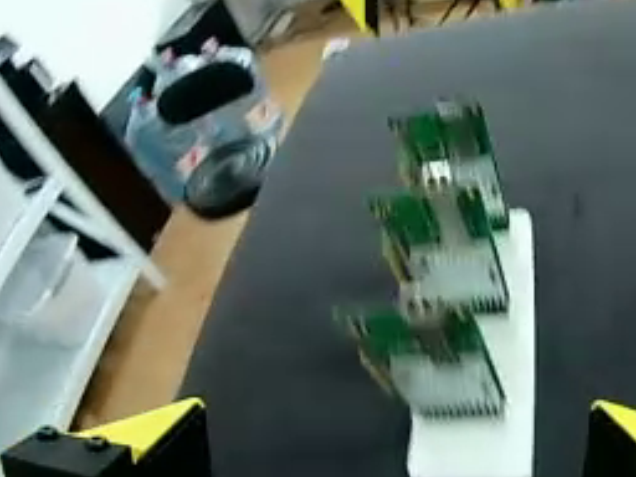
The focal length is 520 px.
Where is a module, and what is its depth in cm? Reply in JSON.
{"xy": [428, 361], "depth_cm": 24.7}
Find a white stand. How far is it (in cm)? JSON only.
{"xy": [455, 453], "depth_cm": 31.4}
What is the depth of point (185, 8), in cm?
263.5
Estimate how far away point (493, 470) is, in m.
0.299
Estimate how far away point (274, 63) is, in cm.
281.3
